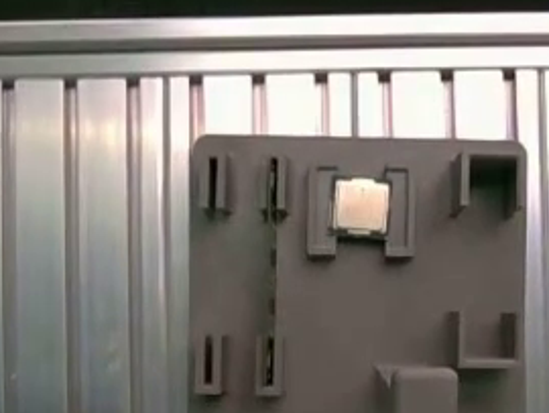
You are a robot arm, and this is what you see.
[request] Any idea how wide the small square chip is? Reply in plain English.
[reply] Edge to edge, the small square chip spans 3.4cm.
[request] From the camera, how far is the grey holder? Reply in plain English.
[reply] The grey holder appears at a camera distance of 49.5cm.
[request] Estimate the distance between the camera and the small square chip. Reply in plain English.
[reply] The distance between the lens and the small square chip is 48.5cm.
